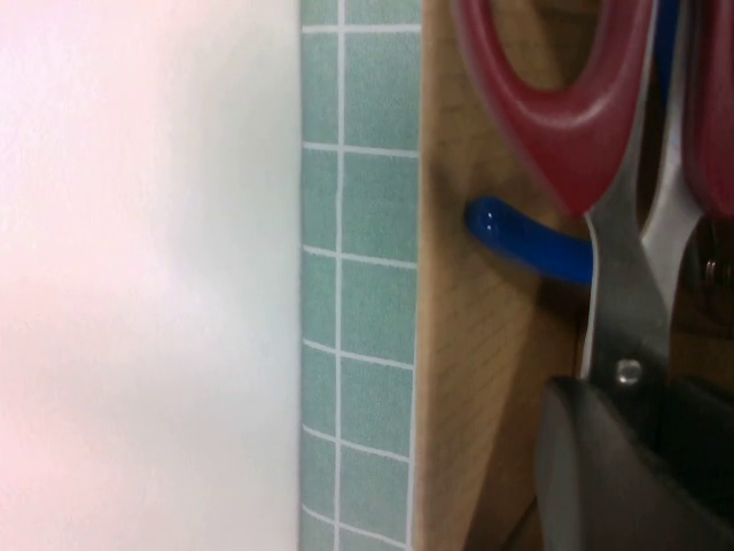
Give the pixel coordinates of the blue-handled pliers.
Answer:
(522, 235)

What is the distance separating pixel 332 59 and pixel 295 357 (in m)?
0.154

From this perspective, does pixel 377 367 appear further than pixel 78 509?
Yes

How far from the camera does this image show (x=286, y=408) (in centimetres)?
37.7

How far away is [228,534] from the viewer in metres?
0.355

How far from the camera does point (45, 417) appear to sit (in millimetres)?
250

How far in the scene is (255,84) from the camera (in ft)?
1.004

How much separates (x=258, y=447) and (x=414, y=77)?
200 millimetres

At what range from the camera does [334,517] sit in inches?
15.19

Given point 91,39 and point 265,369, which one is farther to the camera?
point 265,369

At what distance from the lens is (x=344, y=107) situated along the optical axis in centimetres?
31.5

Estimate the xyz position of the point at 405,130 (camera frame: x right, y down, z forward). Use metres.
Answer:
(0.018, -0.070, 0.301)

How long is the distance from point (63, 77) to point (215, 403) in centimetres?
15.8

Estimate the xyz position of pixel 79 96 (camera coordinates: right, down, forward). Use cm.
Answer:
(-9.6, -6.6, 23.9)

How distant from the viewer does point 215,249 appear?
30.5 cm

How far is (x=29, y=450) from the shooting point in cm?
24.7

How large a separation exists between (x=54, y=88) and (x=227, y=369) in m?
0.148
